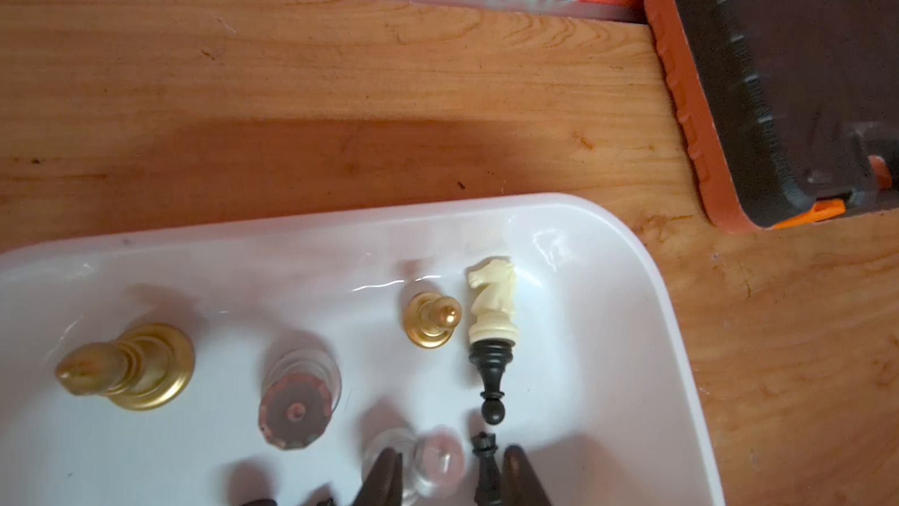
### Need depth of the box located at (623, 369) from the camera.
~17.6 centimeters

### Sideways move to line up with the box located at (623, 369), please.
right by 8.0 centimeters

